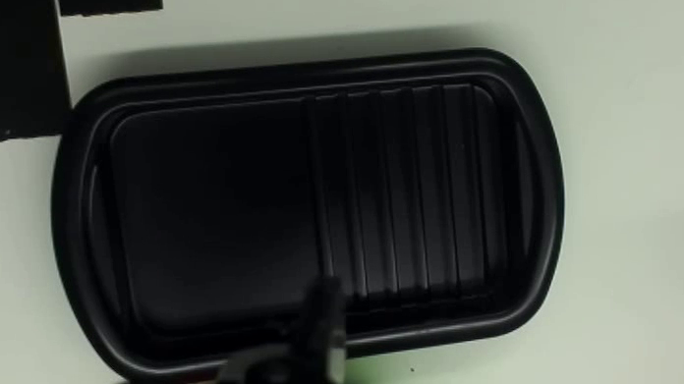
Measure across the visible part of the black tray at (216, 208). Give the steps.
Physical size ≈ 26.4 cm
Edges: (52, 237), (564, 195)
Apparent size = √((564 − 52)² + (237 − 195)²) = 514 px
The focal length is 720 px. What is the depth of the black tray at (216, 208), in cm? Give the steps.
Distance = focal length × physical size ÷ apparent size = 720 × 26.4 ÷ 514 = 37.0 cm
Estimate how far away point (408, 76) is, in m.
0.38
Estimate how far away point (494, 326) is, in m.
0.40
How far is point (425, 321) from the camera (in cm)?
39.2
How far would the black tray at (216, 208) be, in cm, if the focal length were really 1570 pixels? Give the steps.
Distance = focal length × physical size ÷ apparent size = 1570 × 26.4 ÷ 514 = 80.6 cm
